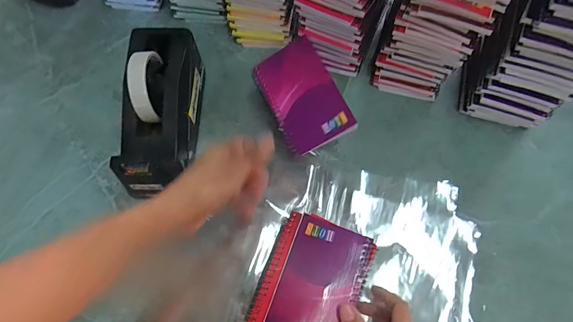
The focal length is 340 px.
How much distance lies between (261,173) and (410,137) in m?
0.230

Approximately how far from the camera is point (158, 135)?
413 mm

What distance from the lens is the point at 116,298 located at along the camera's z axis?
395 mm

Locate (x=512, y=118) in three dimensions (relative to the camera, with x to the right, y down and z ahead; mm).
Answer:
(305, -57, 464)

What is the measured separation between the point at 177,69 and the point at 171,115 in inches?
2.26

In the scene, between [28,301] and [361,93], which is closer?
[28,301]

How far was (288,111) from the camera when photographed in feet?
1.371

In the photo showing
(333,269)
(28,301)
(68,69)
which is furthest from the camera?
(68,69)

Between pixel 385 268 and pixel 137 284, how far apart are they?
291 millimetres

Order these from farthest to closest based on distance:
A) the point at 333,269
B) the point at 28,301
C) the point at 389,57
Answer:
the point at 389,57
the point at 333,269
the point at 28,301

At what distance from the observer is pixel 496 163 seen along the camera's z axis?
459 millimetres

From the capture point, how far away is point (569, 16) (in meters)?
0.325

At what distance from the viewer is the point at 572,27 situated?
33.1 cm

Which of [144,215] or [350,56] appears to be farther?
[350,56]

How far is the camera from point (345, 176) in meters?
0.445

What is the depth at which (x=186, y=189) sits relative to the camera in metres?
0.285

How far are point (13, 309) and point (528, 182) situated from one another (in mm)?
551

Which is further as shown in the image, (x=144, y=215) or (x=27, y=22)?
(x=27, y=22)

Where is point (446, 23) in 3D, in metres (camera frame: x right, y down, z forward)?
(0.182, -0.157, 0.391)

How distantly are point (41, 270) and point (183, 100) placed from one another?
240mm

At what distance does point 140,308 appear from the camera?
39.5 cm

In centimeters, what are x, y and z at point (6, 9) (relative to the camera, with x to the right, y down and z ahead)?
(-47.4, -25.6, 58.2)

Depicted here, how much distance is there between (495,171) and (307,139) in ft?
0.845
